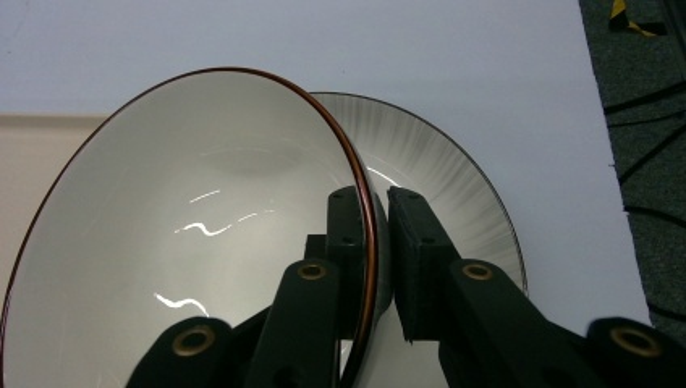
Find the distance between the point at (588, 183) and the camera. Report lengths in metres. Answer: Roughly 0.166 metres.
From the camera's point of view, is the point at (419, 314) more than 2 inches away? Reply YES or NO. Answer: YES
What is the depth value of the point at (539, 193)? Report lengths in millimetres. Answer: Looks like 168 millimetres.
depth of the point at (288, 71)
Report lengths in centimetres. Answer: About 22.7 centimetres.
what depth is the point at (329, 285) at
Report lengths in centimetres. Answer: It's about 6.4 centimetres away.
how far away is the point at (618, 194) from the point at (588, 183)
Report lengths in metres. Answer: Around 0.013 metres, point to point.
